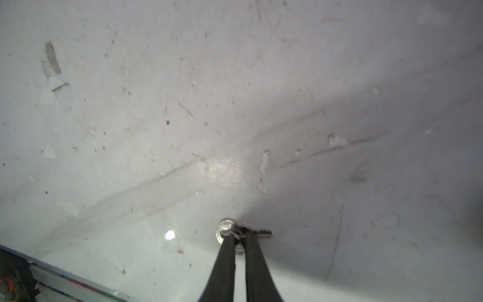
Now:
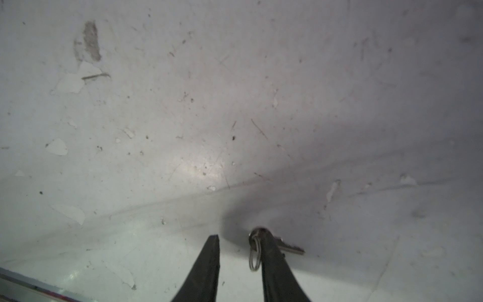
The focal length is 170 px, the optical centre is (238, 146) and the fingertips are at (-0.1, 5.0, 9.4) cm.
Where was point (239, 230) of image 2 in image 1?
[192, 212]
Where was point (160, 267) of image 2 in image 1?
[139, 252]
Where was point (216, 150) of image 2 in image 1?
[157, 136]
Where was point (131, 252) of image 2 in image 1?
[115, 239]
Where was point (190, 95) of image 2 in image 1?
[127, 88]
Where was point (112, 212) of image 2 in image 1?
[94, 204]
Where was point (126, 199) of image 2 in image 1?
[101, 191]
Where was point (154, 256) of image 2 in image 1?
[132, 242]
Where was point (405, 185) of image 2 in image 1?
[335, 147]
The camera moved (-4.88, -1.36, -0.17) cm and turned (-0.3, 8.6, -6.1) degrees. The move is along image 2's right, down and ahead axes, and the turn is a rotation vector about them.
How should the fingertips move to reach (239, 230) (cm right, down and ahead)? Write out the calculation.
In image 1: (192, 212)
Lens distortion: small
Without the rotation = (192, 212) rotated by (0.3, -8.6, 6.1) degrees = (156, 208)
Parallax in x = 156 - 239 = -83 px
Pixels from centre = 156 - 238 = -82 px
Depth = (focal length × move right - pixels from centre × move ahead) / parallax = (170 × (-4.88) - (-82) × (-0.17)) / (-83) = (-829.6 - 13.94) / (-83) = -843.54 / (-83) = 10.2 cm
Right of the camera ≈ 0.0 cm
Down from the camera ≈ 4.8 cm
Offset = (right, down, depth) - fingertips = (0.0, 4.8, 10.2) - (-0.1, 5.0, 9.4) = (0.1, -0.2, 0.8) cm
Between the fingers? maybe
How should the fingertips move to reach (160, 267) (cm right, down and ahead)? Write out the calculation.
In image 1: (139, 252)
Lens distortion: small
Without the rotation = (139, 252) rotated by (0.3, -8.6, 6.1) degrees = (89, 249)
Parallax in x = 89 - 160 = -71 px
Pixels from centre = 89 - 238 = -149 px
Depth = (focal length × move right - pixels from centre × move ahead) / parallax = (170 × (-4.88) - (-149) × (-0.17)) / (-71) = (-829.6 - 25.33) / (-71) = -854.93 / (-71) = 12.0 cm
Right of the camera ≈ -5.5 cm
Down from the camera ≈ 8.1 cm
Offset = (right, down, depth) - fingertips = (-5.5, 8.1, 12.0) - (-0.1, 5.0, 9.4) = (-5.4, 3.1, 2.6) cm
Between the fingers? no
